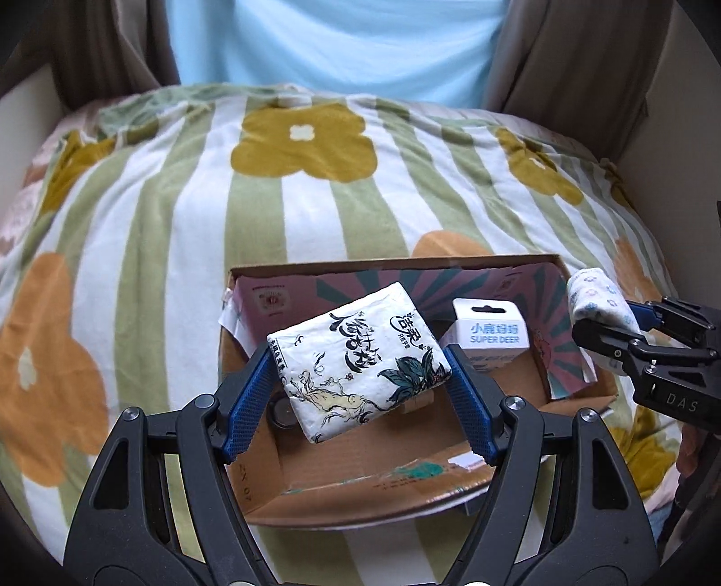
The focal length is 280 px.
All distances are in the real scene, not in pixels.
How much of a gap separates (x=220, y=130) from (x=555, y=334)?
62.0cm

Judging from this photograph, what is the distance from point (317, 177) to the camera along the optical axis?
0.38m

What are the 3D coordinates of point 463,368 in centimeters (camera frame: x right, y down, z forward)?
(3.8, 3.4, 9.4)

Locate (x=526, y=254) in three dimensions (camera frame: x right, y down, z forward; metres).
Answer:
(0.160, -0.020, 0.234)

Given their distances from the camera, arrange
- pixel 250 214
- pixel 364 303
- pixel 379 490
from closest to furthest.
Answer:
pixel 364 303
pixel 379 490
pixel 250 214

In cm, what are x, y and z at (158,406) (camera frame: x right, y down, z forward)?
(-19.1, 12.4, 18.8)

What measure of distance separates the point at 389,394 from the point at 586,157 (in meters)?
1.11

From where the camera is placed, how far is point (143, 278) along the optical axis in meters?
0.23

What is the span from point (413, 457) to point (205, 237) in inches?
12.22

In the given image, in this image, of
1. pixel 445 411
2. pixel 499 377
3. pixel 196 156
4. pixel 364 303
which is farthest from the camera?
pixel 196 156

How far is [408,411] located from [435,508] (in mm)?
106

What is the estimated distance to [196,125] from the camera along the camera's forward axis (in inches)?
16.50

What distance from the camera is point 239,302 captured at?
189mm

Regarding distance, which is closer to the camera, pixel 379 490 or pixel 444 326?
pixel 379 490

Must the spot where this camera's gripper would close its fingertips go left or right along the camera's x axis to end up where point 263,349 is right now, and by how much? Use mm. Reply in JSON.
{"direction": "left", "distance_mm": 39}

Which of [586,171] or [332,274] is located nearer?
[332,274]

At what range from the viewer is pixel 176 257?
253 millimetres

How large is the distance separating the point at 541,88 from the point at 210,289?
1078 mm

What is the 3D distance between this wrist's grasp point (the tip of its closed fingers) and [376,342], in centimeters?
2.9

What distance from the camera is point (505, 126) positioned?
0.65 meters

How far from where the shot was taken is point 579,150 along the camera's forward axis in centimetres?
70.4

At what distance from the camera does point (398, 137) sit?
485mm

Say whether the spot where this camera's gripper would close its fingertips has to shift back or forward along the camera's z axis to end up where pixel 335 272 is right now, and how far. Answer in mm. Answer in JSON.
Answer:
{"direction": "forward", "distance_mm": 72}

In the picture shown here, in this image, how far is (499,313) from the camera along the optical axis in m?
0.21

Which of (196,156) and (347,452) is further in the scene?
(196,156)

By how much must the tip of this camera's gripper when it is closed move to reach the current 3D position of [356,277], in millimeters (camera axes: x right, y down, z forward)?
(-3, -33, 81)
